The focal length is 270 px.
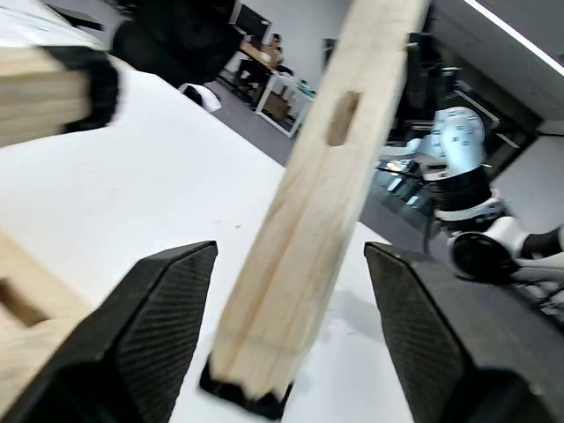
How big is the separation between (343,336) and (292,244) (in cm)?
23.0

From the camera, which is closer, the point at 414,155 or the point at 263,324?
the point at 263,324

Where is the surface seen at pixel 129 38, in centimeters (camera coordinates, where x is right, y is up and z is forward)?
(-67.6, 82.4, 114.1)

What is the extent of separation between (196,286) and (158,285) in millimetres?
23

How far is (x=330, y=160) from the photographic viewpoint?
0.402ft

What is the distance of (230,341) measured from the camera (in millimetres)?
107

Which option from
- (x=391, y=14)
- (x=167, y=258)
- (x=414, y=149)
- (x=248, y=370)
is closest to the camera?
(x=167, y=258)

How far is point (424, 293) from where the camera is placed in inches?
2.39

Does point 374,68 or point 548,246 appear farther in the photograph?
point 548,246

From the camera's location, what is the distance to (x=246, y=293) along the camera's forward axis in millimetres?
112

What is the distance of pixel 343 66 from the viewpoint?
0.428 ft

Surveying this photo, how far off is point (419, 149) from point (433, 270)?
0.258m

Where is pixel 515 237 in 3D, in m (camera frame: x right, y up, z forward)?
(0.266, -0.009, 0.311)

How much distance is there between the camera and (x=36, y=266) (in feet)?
0.592

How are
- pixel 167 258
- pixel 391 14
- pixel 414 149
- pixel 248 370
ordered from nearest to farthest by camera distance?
pixel 167 258
pixel 248 370
pixel 391 14
pixel 414 149

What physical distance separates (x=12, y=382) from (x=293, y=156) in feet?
0.602

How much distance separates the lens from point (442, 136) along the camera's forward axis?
28.7 centimetres

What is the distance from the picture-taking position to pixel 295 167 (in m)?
0.124

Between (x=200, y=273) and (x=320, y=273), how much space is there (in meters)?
0.049

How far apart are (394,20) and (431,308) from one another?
0.484ft

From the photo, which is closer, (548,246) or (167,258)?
(167,258)

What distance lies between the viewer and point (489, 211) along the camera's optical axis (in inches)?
12.33

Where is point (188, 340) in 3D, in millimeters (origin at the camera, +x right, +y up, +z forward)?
(-29, -32, 78)
